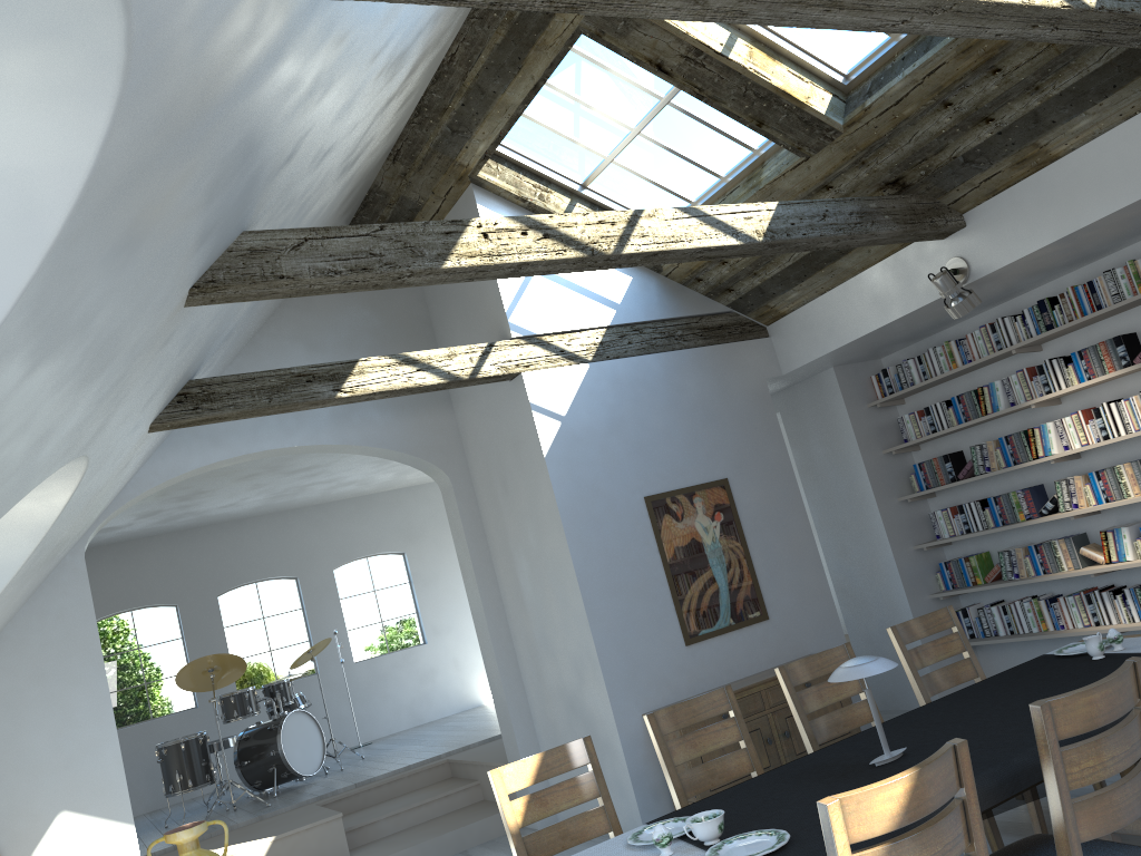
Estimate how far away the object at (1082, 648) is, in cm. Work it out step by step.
Opposite edges: (1052, 651), (1112, 644)
Real size: about 27.3 cm
Size in the image = sqrt((1112 - 1052)^2 + (651 - 644)^2) = 60 px
Focal length: about 990 px
Depth = focal length * real size / size in the image = 990 * 27.3 / 60 = 450.4 cm
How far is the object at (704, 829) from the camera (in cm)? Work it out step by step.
Opposite edges: (684, 827), (723, 827)
Real size: about 12.3 cm
Size in the image = 723 - 684 = 39 px
Depth = focal length * real size / size in the image = 990 * 12.3 / 39 = 312.2 cm
